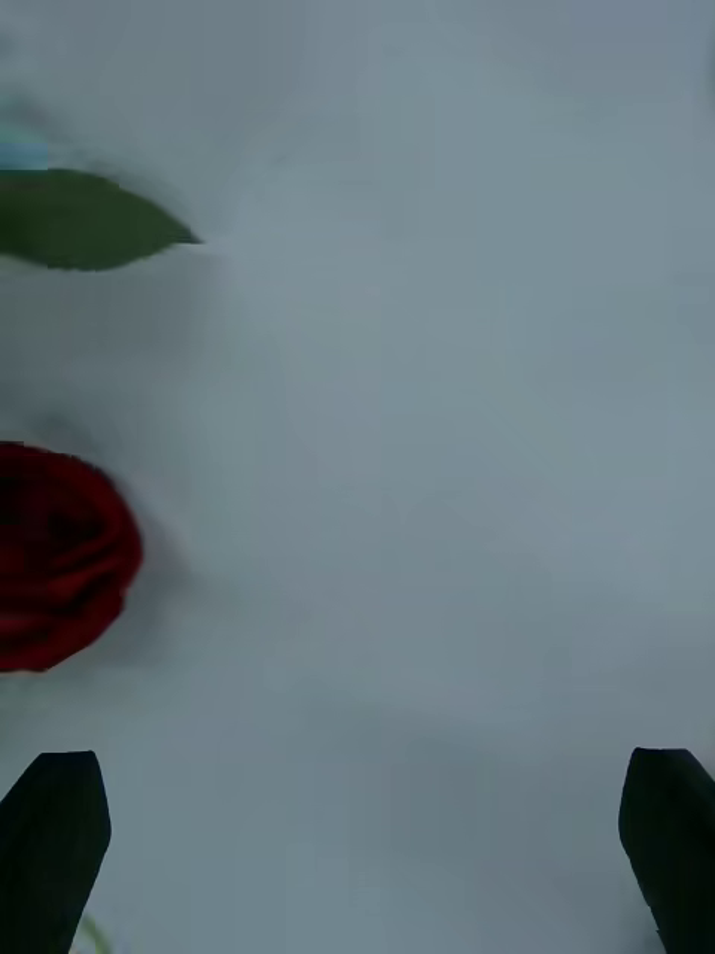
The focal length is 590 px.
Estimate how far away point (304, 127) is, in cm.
20.0
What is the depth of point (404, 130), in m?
0.198
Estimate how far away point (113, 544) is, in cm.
23.8
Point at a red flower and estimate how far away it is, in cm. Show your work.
Location: (67, 555)
Edge pixels: (70, 456), (70, 655)
Size in pixels = 655 - 456 = 199 px
Real size ≈ 8.5 cm
Depth = focal length * real size / size in pixels = 590 * 8.5 / 199 = 25.2 cm
